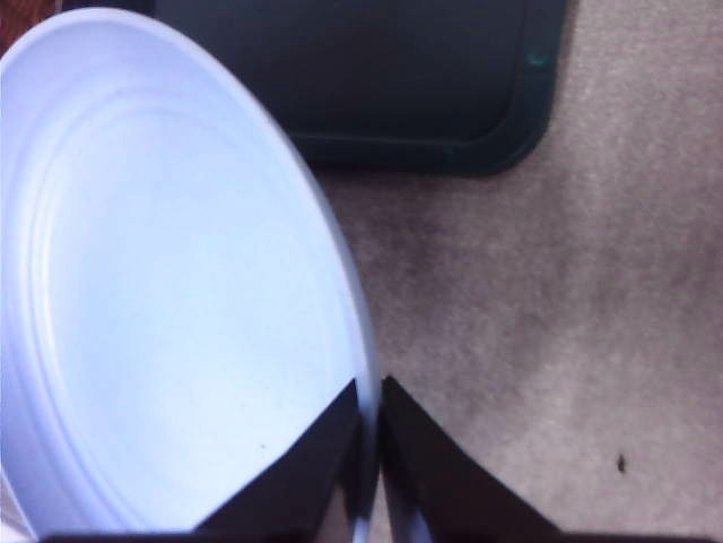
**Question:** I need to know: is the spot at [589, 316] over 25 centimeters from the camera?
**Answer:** no

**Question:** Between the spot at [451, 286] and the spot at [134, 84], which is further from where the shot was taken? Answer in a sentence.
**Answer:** The more distant is the spot at [451, 286].

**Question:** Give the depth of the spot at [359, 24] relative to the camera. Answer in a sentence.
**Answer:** It's roughly 20.4 centimeters from the lens.

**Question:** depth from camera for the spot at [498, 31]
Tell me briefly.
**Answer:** Estimated at 18.0 centimeters.

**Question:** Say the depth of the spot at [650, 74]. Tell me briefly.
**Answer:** 16.3 centimeters, roughly.

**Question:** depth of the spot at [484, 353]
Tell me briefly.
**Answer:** 18.1 centimeters, roughly.

